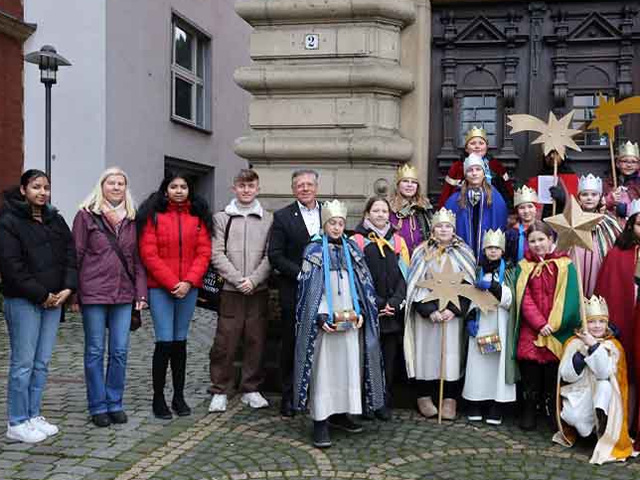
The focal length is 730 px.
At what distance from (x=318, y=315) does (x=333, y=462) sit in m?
1.04

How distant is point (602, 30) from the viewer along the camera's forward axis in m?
7.41

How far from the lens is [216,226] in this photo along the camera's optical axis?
6.20 metres

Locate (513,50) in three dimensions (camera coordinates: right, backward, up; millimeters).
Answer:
(2041, -7658, 2002)

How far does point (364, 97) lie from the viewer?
748cm

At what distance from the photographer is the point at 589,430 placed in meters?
5.02

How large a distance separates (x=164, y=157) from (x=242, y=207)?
999 centimetres

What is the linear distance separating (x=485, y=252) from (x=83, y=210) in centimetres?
308

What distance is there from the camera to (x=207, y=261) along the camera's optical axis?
5.97 meters

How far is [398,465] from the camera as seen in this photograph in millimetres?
4747

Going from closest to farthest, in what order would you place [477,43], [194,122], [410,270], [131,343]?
[410,270] → [477,43] → [131,343] → [194,122]

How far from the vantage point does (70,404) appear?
6.35 meters

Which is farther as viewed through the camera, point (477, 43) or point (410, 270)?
point (477, 43)

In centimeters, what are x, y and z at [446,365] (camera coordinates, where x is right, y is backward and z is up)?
(102, -578, -100)

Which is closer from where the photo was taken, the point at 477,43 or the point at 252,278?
the point at 252,278

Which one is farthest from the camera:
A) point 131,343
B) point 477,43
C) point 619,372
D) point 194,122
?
point 194,122

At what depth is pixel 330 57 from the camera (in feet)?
24.8

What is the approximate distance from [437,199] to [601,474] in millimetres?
3901

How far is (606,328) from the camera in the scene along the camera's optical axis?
16.7ft

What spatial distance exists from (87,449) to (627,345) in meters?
4.05

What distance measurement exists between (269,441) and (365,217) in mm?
1959

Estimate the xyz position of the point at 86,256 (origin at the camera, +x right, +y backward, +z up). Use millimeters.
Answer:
(-1733, -5542, -128)

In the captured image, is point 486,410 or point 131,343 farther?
point 131,343
